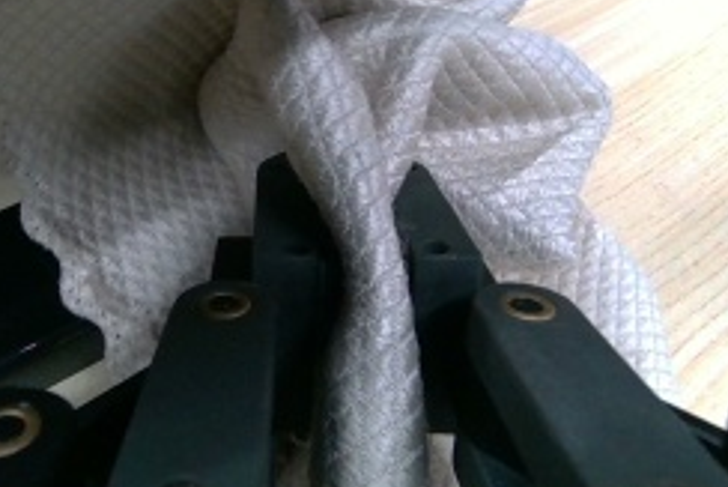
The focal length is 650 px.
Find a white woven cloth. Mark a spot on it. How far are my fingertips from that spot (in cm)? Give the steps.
Where the fingertips would meet: pixel (334, 216), depth: about 11.4 cm
White woven cloth: pixel (234, 10), depth: about 10.3 cm
Forward = object depth - fingertip depth = 10.3 - 11.4 = -1.1 cm
Right of the fingertips: about -1.7 cm
Down from the fingertips: about -3.3 cm
Distance = sqrt(forward^2 + right^2 + down^2) = sqrt((-1.1)^2 + (-1.7)^2 + (-3.3)^2) = 3.9 cm
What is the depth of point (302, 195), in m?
0.092
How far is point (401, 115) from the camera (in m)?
0.096
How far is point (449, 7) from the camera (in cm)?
11.1
